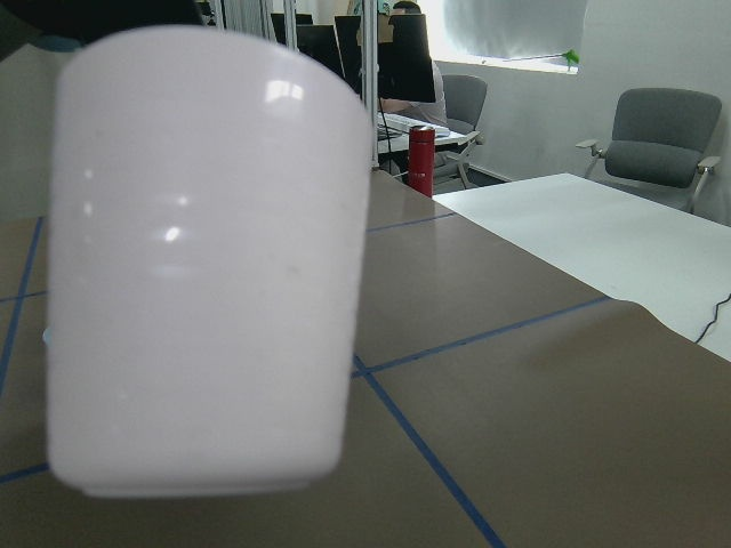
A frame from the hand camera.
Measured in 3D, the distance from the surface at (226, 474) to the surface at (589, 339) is 0.65 m.
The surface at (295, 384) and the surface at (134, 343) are 0.04 m apart.
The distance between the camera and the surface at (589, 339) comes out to 0.68 m.
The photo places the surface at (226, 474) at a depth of 0.12 m.
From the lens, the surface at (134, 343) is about 0.12 m away.
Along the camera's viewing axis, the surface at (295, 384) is 0.13 m out.
